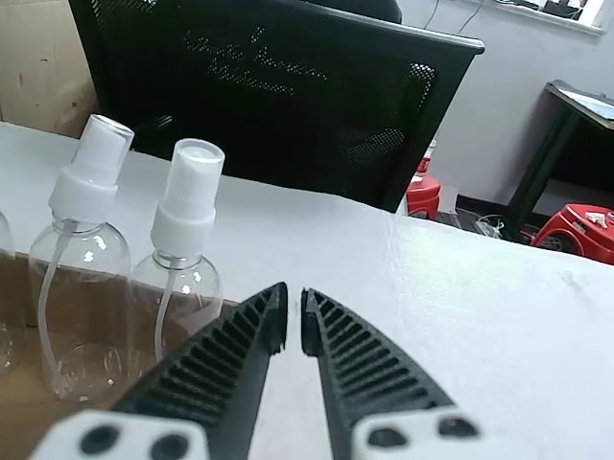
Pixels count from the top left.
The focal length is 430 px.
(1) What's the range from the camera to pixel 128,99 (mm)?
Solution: about 597 mm
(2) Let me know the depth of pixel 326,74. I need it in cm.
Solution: about 52 cm
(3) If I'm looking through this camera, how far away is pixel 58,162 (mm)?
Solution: about 445 mm
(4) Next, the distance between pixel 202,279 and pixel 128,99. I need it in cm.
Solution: about 50 cm
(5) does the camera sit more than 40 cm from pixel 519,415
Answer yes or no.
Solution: no
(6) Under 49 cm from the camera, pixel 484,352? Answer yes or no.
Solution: yes
